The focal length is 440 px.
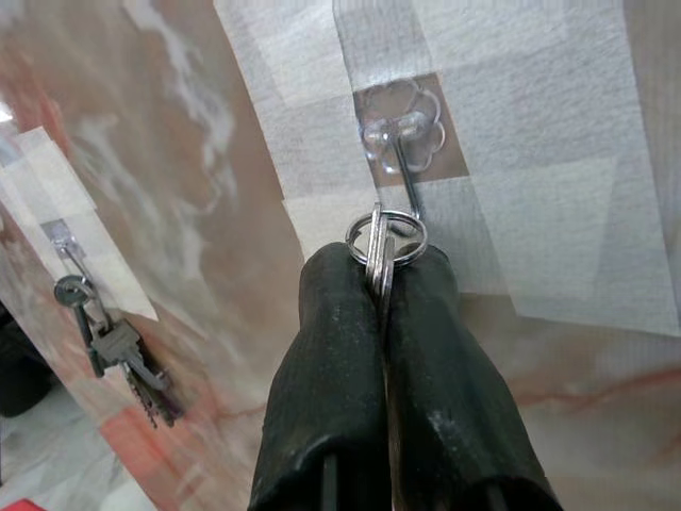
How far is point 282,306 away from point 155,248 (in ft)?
0.230

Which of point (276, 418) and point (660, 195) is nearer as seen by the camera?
point (276, 418)

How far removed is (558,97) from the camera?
0.084 metres

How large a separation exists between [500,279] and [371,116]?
53mm

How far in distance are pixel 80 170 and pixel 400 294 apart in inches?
6.75

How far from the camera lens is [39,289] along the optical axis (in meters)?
0.299

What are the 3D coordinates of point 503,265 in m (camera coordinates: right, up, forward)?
(0.041, -0.004, 0.108)

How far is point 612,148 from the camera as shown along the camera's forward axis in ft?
0.275

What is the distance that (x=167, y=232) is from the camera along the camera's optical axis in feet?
0.588

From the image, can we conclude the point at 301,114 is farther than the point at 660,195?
Yes

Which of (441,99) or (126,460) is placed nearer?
(441,99)

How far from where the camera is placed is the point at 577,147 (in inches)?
3.41

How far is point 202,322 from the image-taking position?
0.202 m

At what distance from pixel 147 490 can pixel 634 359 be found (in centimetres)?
49.1

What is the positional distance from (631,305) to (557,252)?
0.067 ft

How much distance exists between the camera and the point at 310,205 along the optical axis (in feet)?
0.431

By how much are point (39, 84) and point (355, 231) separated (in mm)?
156

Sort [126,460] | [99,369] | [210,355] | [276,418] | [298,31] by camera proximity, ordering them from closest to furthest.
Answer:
1. [276,418]
2. [298,31]
3. [210,355]
4. [99,369]
5. [126,460]

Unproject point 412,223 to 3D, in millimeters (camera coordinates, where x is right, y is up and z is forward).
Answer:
(18, 7, 107)

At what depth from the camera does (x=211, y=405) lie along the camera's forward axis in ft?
0.810

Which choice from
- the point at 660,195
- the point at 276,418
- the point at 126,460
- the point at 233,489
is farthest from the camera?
the point at 126,460

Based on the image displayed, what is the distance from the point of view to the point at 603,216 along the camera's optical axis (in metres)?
0.090

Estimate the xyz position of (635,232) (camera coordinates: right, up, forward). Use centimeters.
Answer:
(6.2, 0.4, 8.9)
